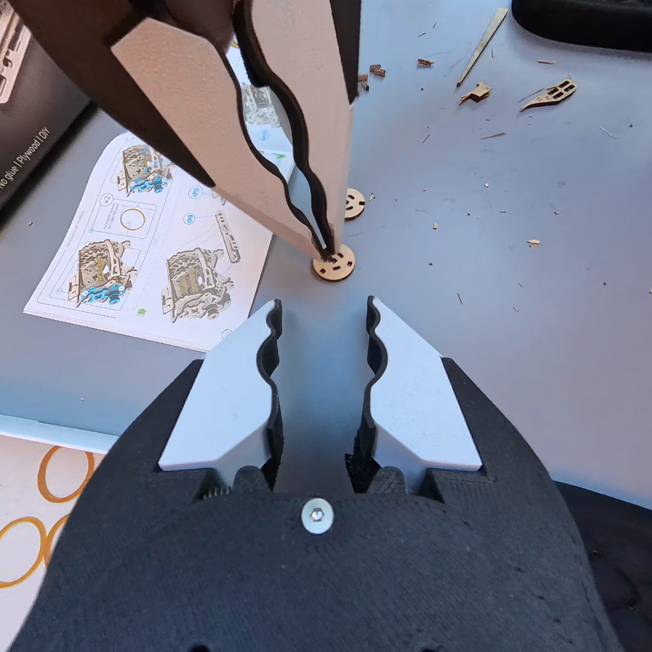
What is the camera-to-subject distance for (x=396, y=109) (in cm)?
20.9

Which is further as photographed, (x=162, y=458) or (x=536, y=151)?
(x=536, y=151)

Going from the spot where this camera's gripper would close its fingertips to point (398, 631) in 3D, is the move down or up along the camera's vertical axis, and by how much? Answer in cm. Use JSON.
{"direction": "down", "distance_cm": 5.7}

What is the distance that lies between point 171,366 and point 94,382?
1.73 inches

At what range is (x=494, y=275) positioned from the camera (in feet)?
0.533

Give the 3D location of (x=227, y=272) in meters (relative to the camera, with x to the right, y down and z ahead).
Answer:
(-0.062, -0.033, 0.172)

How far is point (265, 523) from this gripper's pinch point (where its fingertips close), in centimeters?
11.5

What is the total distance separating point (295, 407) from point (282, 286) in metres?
0.072

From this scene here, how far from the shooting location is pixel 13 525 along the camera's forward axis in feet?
0.440

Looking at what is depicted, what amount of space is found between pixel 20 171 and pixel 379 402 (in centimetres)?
28.7

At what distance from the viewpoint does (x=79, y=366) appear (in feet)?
0.521

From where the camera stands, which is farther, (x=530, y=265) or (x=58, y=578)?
(x=530, y=265)

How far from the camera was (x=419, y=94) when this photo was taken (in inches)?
8.41

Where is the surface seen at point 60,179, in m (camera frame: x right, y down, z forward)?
(-0.199, -0.110, 0.205)

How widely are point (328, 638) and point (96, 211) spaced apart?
25.4cm

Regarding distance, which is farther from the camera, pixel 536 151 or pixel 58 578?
pixel 536 151

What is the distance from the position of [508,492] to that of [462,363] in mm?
98

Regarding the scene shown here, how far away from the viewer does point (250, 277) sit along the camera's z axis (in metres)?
0.170

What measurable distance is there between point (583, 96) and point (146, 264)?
1.097ft

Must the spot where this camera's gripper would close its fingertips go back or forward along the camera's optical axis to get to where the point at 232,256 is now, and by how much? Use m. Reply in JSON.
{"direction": "forward", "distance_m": 0.023}

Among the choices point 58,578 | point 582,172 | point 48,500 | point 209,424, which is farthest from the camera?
point 582,172

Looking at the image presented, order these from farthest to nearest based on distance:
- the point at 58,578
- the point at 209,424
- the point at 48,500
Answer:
the point at 48,500
the point at 209,424
the point at 58,578

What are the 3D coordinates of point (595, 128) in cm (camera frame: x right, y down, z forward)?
(19.0, -13.9, 19.2)

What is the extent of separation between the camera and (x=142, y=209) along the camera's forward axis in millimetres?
189

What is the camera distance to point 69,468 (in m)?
0.141

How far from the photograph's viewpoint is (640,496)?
12.4 cm

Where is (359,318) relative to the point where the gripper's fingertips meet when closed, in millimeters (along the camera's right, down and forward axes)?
(20, 10, 6)
